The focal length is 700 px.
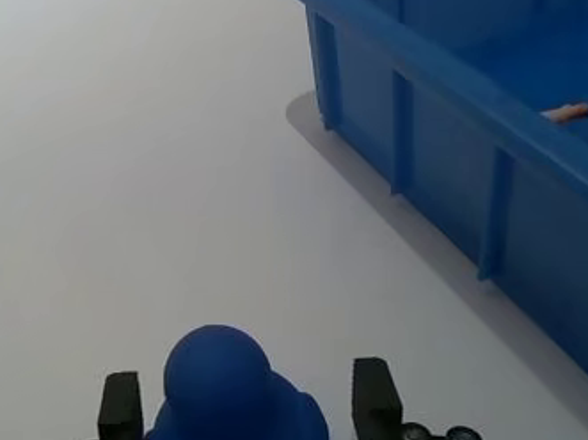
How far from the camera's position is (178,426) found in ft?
0.537

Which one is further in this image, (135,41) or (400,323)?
(135,41)

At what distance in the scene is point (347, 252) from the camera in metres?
0.233

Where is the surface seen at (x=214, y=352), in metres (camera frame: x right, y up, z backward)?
(-0.018, -0.030, -0.160)

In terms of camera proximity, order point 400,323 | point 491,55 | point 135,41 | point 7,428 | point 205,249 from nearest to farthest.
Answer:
1. point 7,428
2. point 400,323
3. point 205,249
4. point 491,55
5. point 135,41

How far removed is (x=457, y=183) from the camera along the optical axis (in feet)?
0.701

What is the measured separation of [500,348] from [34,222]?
0.536ft

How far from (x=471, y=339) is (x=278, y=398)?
0.217ft

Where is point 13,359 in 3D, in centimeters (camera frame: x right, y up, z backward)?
(-8.5, -4.2, -20.8)

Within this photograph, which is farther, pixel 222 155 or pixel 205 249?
pixel 222 155

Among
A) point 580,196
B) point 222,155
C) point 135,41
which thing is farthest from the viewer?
point 135,41

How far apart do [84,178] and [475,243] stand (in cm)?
14.7

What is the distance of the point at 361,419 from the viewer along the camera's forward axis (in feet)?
0.554

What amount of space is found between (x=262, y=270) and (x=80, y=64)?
0.169 m

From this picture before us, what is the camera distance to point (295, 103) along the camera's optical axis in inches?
11.62

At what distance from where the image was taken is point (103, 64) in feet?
1.087

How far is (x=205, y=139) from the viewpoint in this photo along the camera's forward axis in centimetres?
28.2

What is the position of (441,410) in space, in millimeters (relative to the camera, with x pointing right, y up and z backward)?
(37, -49, -192)

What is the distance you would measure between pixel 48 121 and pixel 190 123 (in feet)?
0.218

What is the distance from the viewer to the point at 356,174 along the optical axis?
26.0 centimetres

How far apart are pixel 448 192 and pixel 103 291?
11.3 cm

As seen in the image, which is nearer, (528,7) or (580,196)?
(580,196)

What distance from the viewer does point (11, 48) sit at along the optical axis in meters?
0.352
